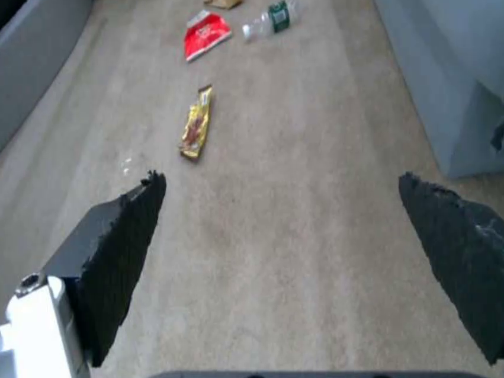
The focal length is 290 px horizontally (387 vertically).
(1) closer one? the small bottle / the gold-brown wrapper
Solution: The gold-brown wrapper.
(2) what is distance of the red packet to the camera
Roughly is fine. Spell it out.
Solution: Nine hundred fifty-four millimetres.
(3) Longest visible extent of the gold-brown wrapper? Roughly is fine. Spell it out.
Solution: One hundred ninety-six millimetres.
